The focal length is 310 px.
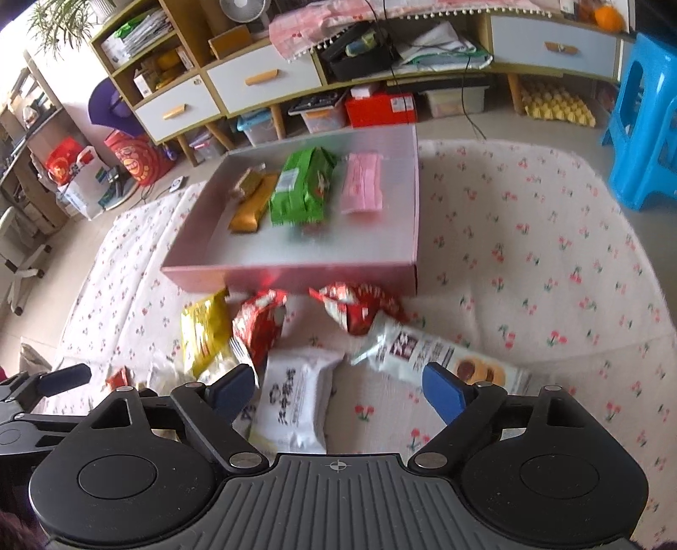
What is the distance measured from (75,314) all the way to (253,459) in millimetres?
536

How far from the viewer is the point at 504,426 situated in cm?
7.3

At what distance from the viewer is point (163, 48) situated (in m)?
0.822

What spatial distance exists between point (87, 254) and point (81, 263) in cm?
6.3

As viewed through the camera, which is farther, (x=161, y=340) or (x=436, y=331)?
(x=161, y=340)

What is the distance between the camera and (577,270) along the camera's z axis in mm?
217

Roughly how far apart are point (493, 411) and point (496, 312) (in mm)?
173

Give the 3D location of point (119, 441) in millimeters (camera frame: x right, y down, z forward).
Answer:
(-50, 34, 53)

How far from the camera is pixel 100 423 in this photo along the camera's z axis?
0.199 feet

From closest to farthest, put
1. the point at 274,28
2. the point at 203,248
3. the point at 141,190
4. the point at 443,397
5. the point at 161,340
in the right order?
1. the point at 443,397
2. the point at 161,340
3. the point at 203,248
4. the point at 274,28
5. the point at 141,190

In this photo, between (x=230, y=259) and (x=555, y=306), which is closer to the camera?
(x=555, y=306)

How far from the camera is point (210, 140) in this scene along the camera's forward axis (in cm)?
110.7

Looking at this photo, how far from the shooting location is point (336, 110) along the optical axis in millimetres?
956

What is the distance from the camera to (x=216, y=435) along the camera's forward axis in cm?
6.4

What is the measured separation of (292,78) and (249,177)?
2.380 ft

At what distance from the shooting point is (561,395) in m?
0.073

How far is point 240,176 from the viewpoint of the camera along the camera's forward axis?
1.311ft

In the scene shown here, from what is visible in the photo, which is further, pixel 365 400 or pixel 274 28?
pixel 274 28

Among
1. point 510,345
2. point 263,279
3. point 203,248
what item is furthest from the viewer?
point 203,248

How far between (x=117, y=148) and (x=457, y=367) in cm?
162.5

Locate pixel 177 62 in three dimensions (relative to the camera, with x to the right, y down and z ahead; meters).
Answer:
(-0.638, -0.903, 0.879)

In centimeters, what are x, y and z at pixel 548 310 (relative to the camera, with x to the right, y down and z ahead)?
(16.5, 1.5, 21.0)

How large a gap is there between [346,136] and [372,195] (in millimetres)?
102
